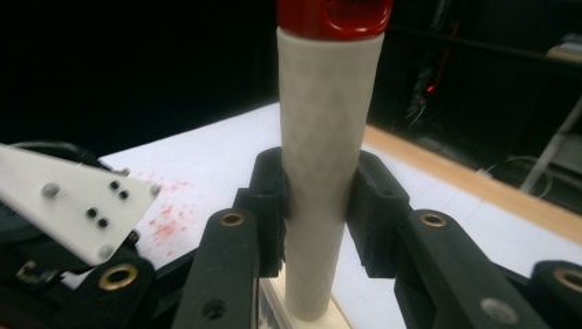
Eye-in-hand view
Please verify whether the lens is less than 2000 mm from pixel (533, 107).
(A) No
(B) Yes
(B)
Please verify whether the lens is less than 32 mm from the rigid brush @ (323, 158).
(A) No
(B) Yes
(A)
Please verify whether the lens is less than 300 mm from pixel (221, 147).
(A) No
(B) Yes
(A)
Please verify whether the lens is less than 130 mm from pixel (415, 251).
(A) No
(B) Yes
(B)
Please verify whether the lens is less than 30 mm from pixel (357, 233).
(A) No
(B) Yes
(A)
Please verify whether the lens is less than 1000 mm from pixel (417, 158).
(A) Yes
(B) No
(A)
